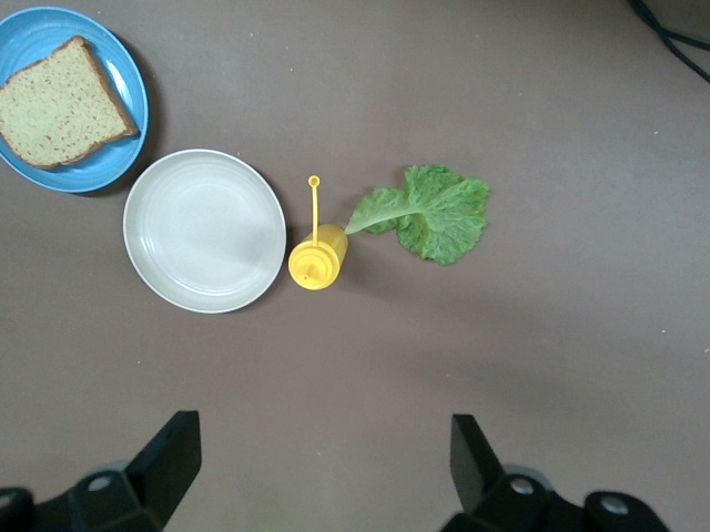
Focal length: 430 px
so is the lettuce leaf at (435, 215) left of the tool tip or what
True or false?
False
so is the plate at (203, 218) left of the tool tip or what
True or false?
True
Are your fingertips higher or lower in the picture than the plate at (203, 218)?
The fingertips are lower in the picture.
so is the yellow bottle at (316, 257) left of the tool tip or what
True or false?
True
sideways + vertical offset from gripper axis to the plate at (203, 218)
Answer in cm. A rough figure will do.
The alignment correction needed for the plate at (203, 218) in the tool frame is 18 centimetres to the left and 8 centimetres up.
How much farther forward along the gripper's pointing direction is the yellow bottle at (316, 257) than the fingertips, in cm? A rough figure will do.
Close to 23 centimetres.
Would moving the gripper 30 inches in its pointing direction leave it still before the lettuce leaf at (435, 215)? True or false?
False
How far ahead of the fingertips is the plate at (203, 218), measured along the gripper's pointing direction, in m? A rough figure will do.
0.38 metres ahead.
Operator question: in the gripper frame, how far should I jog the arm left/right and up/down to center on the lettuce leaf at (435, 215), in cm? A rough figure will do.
It's 11 centimetres to the right and 8 centimetres up in the gripper's frame.
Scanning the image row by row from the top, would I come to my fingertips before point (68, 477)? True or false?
True.
